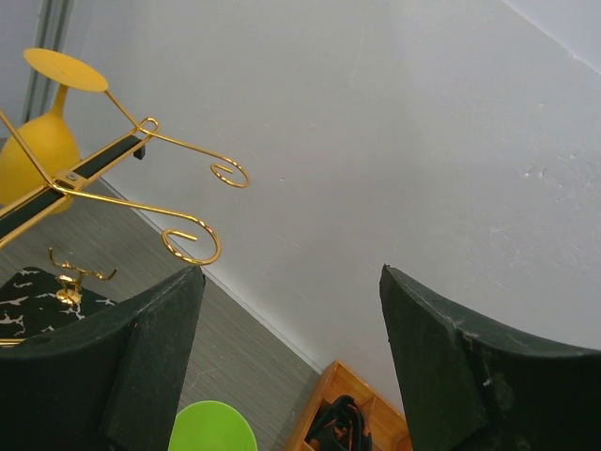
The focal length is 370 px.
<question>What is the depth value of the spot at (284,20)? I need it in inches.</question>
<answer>The camera is 20.0in from the spot at (284,20).</answer>
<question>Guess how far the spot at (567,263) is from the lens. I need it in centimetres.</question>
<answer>Estimated at 47.2cm.</answer>
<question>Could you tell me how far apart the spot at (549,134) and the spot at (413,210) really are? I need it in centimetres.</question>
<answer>About 18.4cm apart.</answer>
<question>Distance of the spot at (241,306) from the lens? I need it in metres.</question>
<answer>0.671m.</answer>
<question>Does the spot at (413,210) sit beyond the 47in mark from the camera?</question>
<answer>No.</answer>
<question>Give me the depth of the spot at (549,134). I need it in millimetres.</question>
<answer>That's 436mm.</answer>
